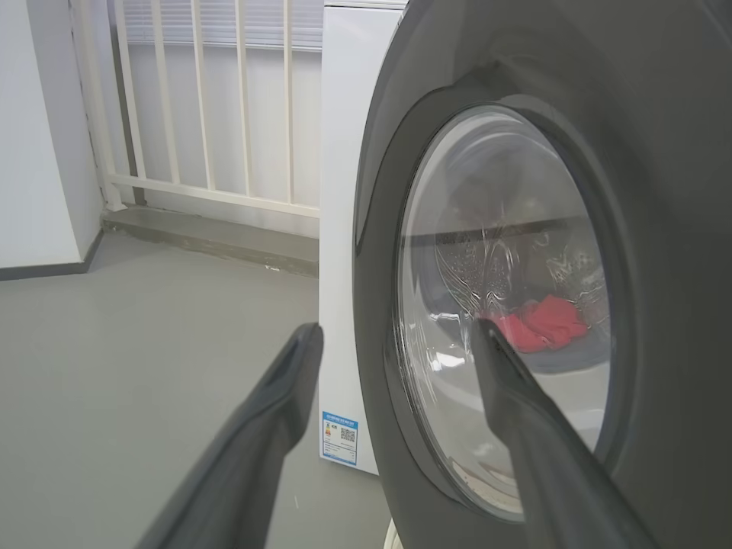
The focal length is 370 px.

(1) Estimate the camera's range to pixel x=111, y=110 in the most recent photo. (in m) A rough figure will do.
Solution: 1.7 metres
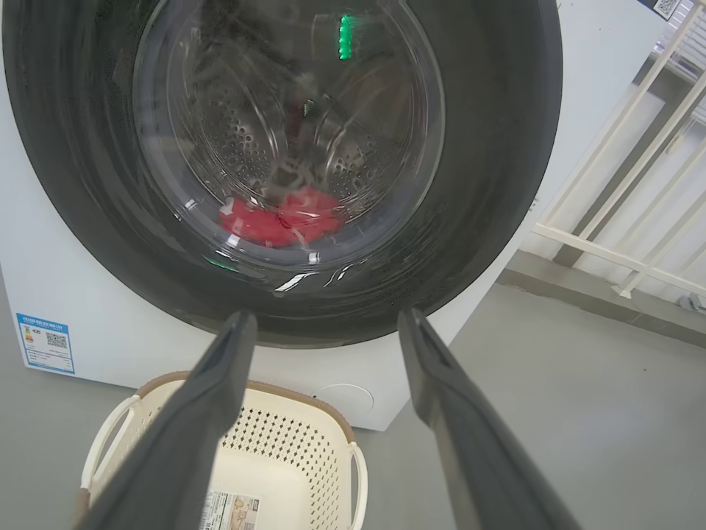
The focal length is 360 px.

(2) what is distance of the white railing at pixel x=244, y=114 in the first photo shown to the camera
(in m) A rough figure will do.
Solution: 1.5 metres
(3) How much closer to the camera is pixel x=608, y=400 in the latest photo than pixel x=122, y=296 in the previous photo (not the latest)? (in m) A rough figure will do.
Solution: 0.3 metres
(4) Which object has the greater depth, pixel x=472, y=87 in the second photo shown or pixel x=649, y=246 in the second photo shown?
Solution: Pixel x=649, y=246 in the second photo shown
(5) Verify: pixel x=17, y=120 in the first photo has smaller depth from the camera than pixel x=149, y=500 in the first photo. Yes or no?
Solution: No
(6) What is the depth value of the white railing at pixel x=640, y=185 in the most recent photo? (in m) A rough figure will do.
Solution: 1.5 metres
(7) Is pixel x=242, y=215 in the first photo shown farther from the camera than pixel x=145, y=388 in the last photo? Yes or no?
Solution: Yes
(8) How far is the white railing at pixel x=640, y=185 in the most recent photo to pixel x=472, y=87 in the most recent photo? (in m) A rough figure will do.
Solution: 1.6 metres
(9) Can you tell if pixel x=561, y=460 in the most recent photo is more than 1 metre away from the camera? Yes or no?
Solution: No
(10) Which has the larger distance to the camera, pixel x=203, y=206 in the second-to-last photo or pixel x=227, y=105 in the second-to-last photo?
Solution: Pixel x=203, y=206 in the second-to-last photo
